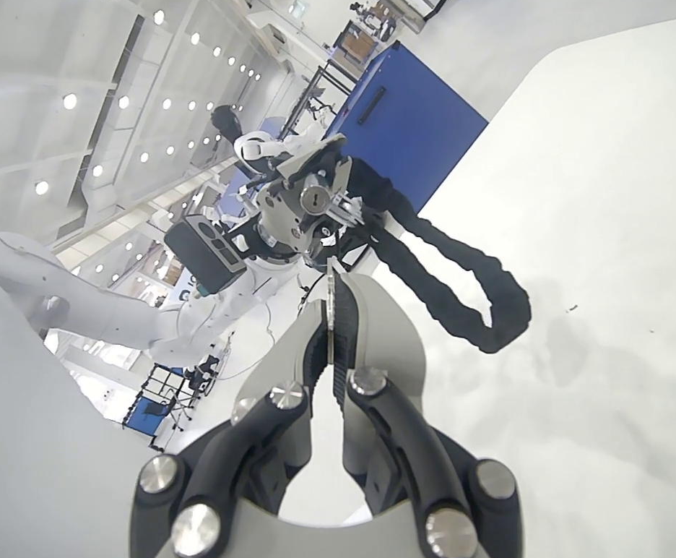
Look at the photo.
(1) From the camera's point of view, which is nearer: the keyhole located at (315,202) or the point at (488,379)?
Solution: The keyhole located at (315,202) is nearer.
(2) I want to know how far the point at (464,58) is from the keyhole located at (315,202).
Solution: About 361.5cm.
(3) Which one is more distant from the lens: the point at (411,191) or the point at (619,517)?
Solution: That would be the point at (411,191).
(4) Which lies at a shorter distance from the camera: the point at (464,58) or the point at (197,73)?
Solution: The point at (464,58) is closer to the camera.
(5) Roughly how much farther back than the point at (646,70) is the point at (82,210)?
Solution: About 485.7cm.
